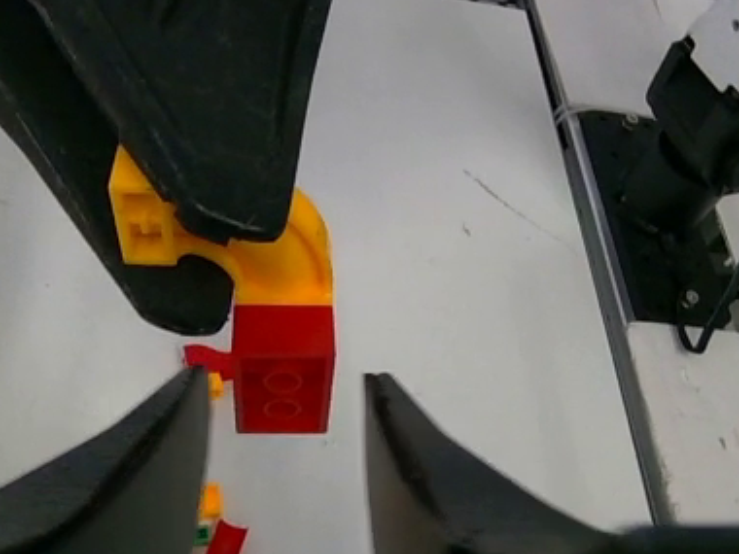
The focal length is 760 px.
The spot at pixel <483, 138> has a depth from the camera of 60.4 cm.
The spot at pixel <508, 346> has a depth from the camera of 49.7 cm.
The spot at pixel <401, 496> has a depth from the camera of 8.8 cm.
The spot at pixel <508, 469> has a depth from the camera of 44.7 cm.
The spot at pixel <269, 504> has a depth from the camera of 39.8 cm.
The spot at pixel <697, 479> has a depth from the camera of 46.9 cm.
